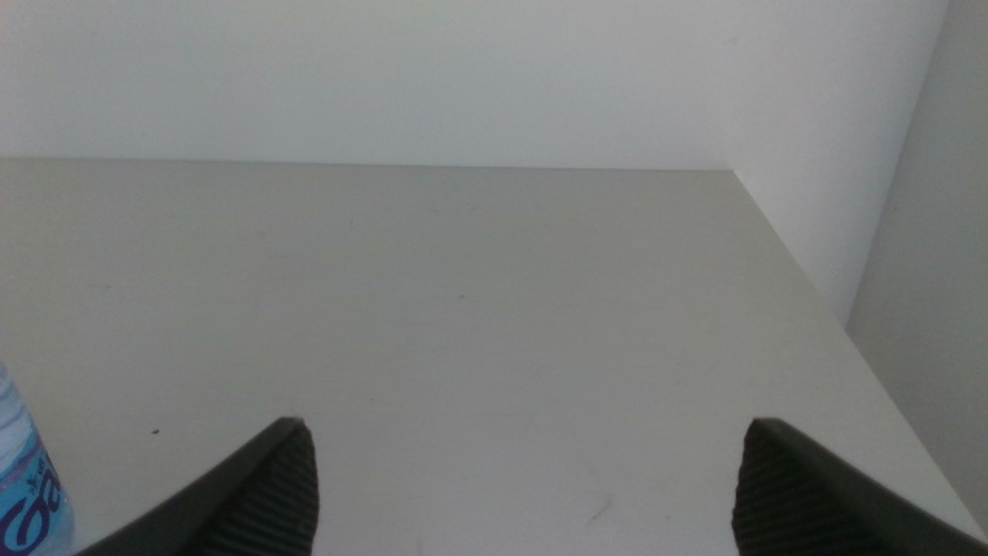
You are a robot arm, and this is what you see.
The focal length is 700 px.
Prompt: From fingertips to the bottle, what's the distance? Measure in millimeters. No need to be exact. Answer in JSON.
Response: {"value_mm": 215}

